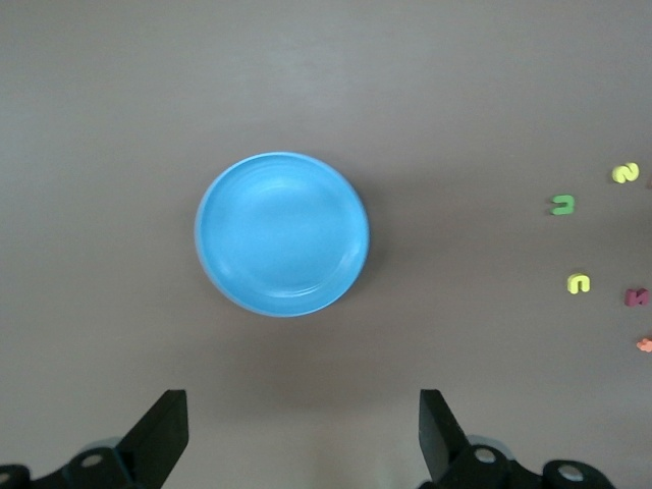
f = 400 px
Are the camera and the blue plate at (281,233) separated by more than 0.19 meters? Reply YES or NO.
Answer:
YES
Estimate how far from the lens the surface at (545,400) is.
Answer:
0.56 meters
Estimate the distance from the camera to the surface at (250,16).
Answer:
0.41 meters
What is the Euclidean distance between the surface at (320,111) and the blue plate at (281,233)?
Answer:
0.15 meters
When you look at this picture and think about how far things are from the camera, which would you say is nearer, the surface at (604,321) or the surface at (552,110)?
Answer:
the surface at (552,110)
Looking at this photo, is the surface at (320,111) or the surface at (93,344) farther from where the picture was taken?
Answer:
the surface at (93,344)
Give the 3D distance separating the surface at (545,400) and the surface at (606,266).
Answer:
0.21 meters
